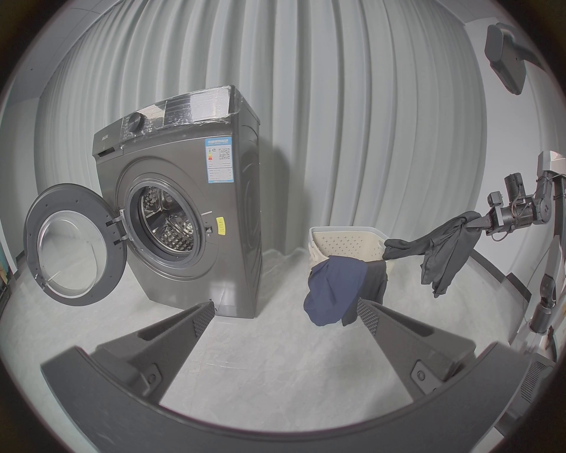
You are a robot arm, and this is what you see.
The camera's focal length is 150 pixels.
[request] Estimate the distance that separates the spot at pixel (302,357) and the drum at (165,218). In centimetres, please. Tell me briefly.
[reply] I get 95.4 cm.
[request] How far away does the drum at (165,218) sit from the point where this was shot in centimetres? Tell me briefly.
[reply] That's 72.8 cm.
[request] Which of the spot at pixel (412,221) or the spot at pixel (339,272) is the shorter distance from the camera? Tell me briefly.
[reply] Should be the spot at pixel (339,272).
